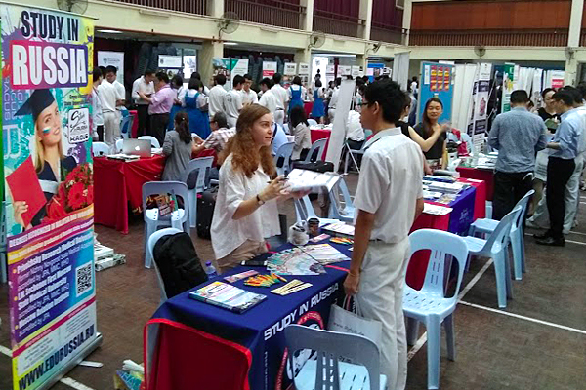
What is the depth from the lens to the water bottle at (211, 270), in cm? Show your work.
Edge pixels: (207, 261), (213, 278)
Actual span across the view ≈ 10.0 cm
Span in pixels = √((213 - 207)² + (278 - 261)²) = 18 px
Focal length ≈ 570 px
Distance from the camera = focal length · actual span / span in pixels = 570 · 10.0 / 18 = 316.7 cm
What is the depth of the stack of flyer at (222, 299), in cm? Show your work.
Edge pixels: (189, 294), (266, 297)
Actual span across the view ≈ 31.1 cm
Span in pixels = √((266 - 189)² + (297 - 294)²) = 77 px
Distance from the camera = focal length · actual span / span in pixels = 570 · 31.1 / 77 = 230.2 cm
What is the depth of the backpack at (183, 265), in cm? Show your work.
Edge pixels: (164, 235), (188, 290)
Actual span across the view ≈ 28.0 cm
Span in pixels = √((188 - 164)² + (290 - 235)²) = 60 px
Distance from the camera = focal length · actual span / span in pixels = 570 · 28.0 / 60 = 266.0 cm
